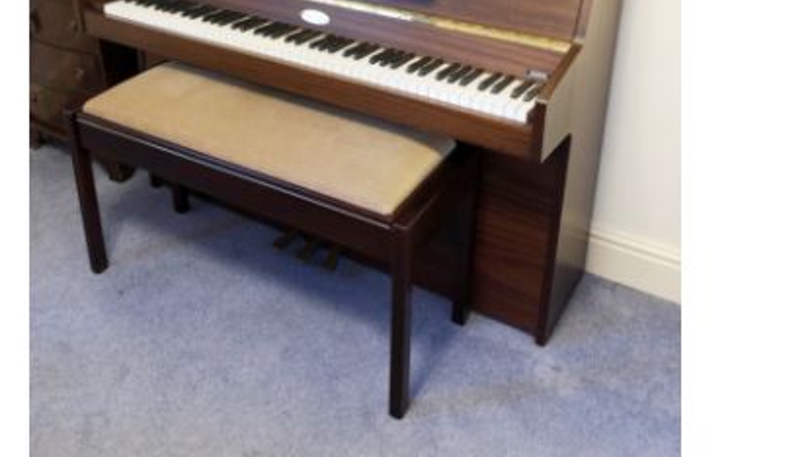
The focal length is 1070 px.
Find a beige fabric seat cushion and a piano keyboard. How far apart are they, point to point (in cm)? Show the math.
Beige fabric seat cushion: at (276, 133), depth ≈ 257.9 cm
Piano keyboard: at (334, 55), depth ≈ 256.2 cm
Gap in the image plane ≈ 23.4 cm
Depth gap = 257.9 - 256.2 = 1.7 cm
Straight-line distance = sqrt(gap in the image plane^2 + depth gap^2) = sqrt(23.4^2 + 1.7^2) = 23.5 cm
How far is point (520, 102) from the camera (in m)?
2.32
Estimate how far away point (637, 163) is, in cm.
283.6
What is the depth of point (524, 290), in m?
2.74
